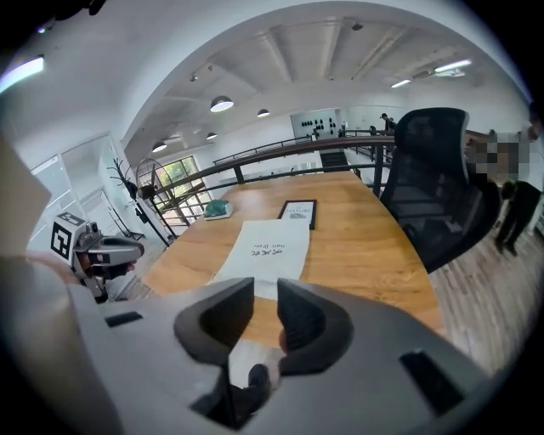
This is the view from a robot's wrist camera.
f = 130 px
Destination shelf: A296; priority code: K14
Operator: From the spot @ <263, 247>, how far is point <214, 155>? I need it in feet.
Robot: 25.8 feet
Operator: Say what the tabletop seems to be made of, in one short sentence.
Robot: The tabletop seems to be made of wood.
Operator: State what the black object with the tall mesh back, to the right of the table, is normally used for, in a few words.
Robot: Sitting on
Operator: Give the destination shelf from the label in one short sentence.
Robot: The destination shelf is A296.
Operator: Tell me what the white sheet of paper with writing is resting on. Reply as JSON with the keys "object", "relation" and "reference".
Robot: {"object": "white sheet of paper", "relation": "on", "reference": "table"}
